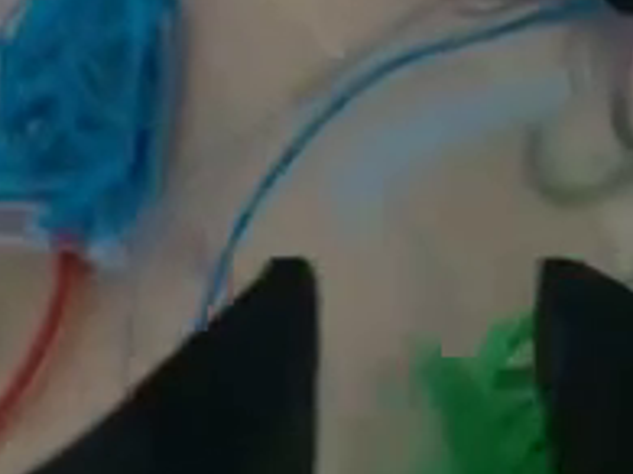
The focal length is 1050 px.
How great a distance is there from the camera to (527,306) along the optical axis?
28.8 centimetres

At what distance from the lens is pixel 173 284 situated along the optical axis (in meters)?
0.32

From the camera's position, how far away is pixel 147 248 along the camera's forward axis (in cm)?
33.2

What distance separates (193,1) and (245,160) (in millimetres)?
76

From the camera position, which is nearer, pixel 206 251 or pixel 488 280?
pixel 488 280

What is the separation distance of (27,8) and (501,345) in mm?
187

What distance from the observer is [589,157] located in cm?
30.3

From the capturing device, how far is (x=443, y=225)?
0.31m

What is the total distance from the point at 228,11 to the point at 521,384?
0.17 meters

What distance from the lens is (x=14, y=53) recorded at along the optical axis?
0.33 m

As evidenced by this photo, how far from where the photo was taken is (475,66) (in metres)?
0.33

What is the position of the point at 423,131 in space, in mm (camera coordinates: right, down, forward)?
(33, -33, 324)

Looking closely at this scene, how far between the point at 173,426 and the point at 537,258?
23.4cm

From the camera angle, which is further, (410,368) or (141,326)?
(141,326)

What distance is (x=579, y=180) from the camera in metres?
0.30

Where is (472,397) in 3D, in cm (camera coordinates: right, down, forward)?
(4.1, 4.2, 28.1)

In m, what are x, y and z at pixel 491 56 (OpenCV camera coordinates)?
(0.056, -0.057, 0.330)

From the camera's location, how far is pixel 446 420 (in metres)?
0.28

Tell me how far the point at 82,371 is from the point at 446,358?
108mm
